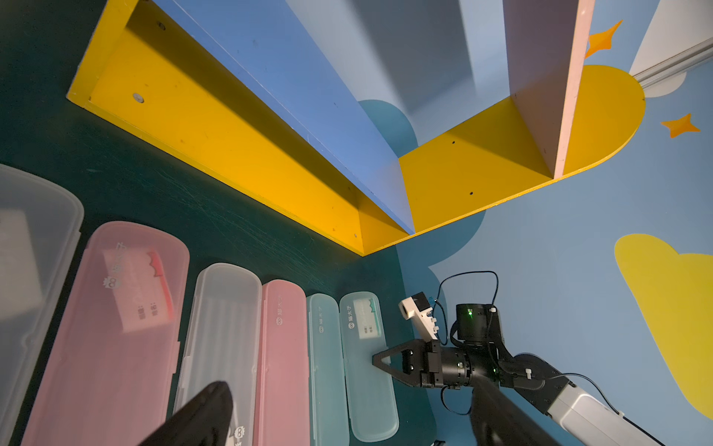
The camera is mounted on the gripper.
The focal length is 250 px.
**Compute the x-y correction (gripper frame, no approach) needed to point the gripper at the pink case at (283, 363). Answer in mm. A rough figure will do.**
left by 86, down by 181

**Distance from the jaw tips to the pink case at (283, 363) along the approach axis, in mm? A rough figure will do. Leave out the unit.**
155

